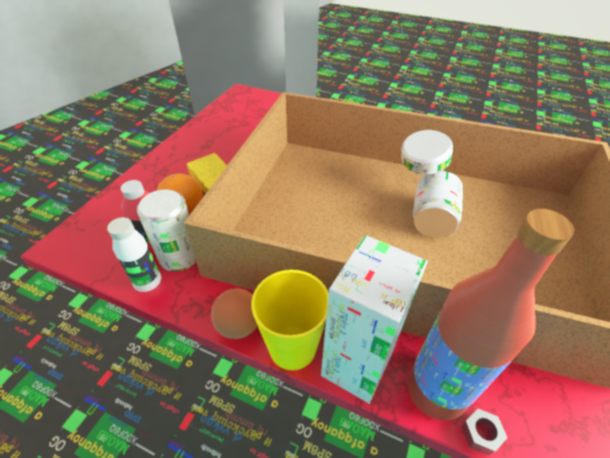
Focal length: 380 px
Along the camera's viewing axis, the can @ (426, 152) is 64.7 centimetres out.
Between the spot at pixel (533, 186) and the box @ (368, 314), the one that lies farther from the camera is the spot at pixel (533, 186).
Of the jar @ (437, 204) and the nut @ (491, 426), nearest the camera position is the nut.
